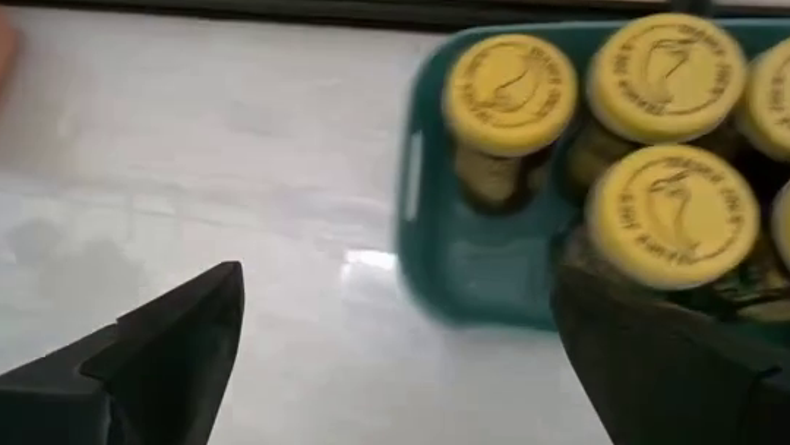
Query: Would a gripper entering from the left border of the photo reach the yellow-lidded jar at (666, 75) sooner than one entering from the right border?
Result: no
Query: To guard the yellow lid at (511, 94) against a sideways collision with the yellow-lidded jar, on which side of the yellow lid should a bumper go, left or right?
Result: right
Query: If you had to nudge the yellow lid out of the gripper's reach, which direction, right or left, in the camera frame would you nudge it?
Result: right
